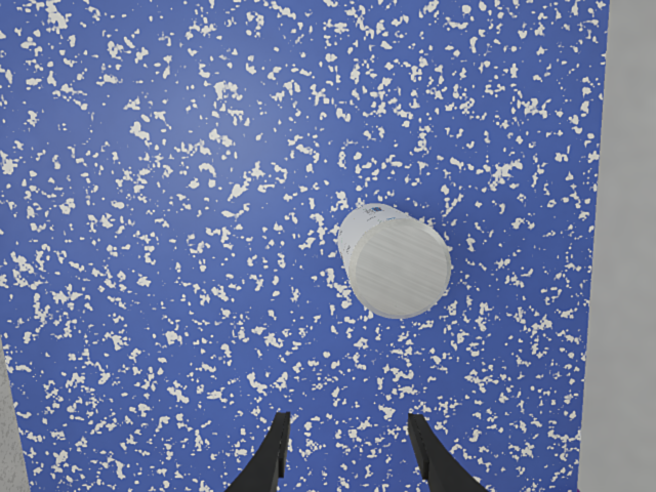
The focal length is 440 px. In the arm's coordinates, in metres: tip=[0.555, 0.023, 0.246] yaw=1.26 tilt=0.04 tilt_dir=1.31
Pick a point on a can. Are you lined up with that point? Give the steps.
Can: pixel (393, 260)
Going straight down, the gripper lands at: (326, 270)
Error right in the picture ≈ 0.037 m
Error up in the picture ≈ 0.035 m
Picture right, in the arm's axes = (cos(yaw), sin(yaw)) = (cos(1.26), sin(1.26)) = (0.306, 0.952)
Picture up, in the arm's axes = (-sin(yaw), cos(yaw)) = (-0.952, 0.306)
Move = error right × picture right + error up × picture up = 0.037 × (0.306, 0.952) + 0.035 × (-0.952, 0.306) = (-0.022, 0.046) m
New position = tip + move = (0.555, 0.023) + (-0.022, 0.046) = (0.533, 0.069) m
Distance to move = √((-0.022)² + 0.046²) = 0.051 m
Lined up (within 0.02 m)? 0.051 ≥ 0.02, so no
